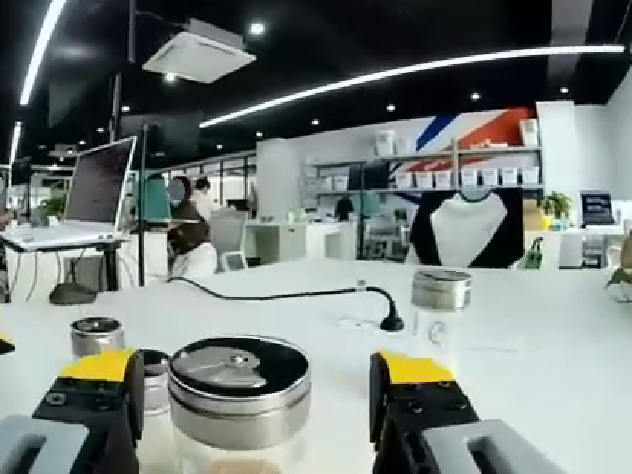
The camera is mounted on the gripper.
i need the depth for the surface at (510, 153)
[m]
Answer: 4.07 m
i need the depth for the surface at (153, 204)
[m]
Answer: 1.73 m
i need the depth for the surface at (303, 45)
[m]
Answer: 3.31 m
i need the depth for the surface at (369, 188)
[m]
Answer: 3.82 m
i need the depth for the surface at (100, 334)
[m]
Answer: 0.19 m
